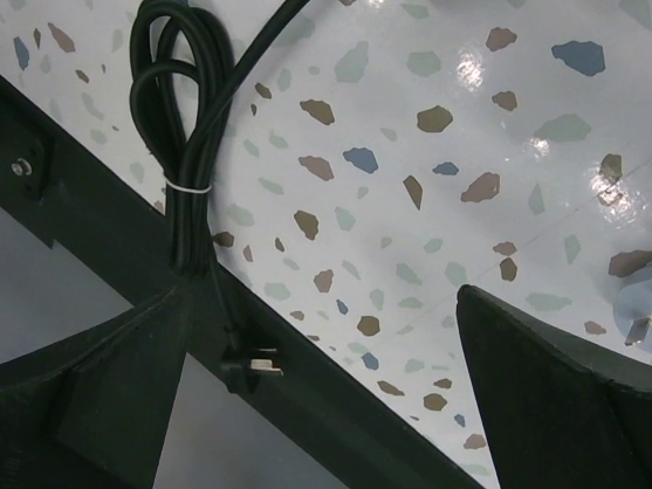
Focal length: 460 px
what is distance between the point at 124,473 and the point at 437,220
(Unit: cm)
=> Around 17.6cm.
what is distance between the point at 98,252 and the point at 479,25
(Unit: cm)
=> Around 32.2cm.
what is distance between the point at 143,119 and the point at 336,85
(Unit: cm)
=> Around 10.7cm.
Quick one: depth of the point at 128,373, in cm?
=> 10.2cm from the camera.
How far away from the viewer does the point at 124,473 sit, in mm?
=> Somewhere near 101mm.
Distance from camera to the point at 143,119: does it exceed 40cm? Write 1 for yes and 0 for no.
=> 0
